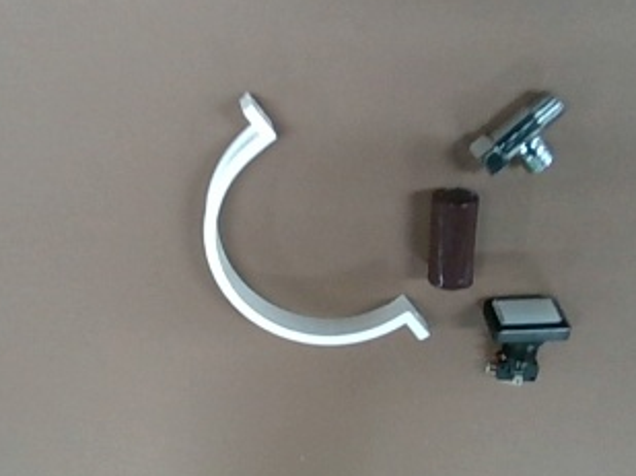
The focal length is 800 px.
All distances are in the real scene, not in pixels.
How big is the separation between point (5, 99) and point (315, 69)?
0.624 ft

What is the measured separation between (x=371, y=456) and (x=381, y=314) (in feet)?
0.42

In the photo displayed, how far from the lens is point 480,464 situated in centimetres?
61.9

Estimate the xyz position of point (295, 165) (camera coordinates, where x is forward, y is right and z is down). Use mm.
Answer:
(508, -15, -46)

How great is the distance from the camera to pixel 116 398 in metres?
0.57

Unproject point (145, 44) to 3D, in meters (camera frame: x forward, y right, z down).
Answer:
(0.468, -0.103, -0.115)

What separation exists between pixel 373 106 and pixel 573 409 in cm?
28.1

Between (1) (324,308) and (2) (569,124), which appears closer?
(2) (569,124)

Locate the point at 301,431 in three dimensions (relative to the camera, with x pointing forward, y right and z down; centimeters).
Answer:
(59.3, -1.3, 14.3)

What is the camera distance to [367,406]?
1.932ft

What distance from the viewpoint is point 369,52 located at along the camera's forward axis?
482 mm

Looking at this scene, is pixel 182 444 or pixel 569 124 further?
pixel 182 444

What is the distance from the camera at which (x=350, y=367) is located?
57.3 centimetres

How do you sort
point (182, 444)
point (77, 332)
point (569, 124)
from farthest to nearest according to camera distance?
point (182, 444) → point (77, 332) → point (569, 124)

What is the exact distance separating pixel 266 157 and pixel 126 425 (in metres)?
0.23

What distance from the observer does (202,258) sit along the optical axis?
1.739 ft

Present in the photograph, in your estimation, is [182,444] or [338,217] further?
[182,444]

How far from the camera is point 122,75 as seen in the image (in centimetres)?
47.5

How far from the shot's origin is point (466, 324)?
56.6cm

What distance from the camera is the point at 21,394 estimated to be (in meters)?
0.56

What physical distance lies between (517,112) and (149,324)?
281mm

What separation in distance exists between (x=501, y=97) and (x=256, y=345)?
23.3cm

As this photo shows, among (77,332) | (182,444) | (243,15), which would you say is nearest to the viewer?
(243,15)
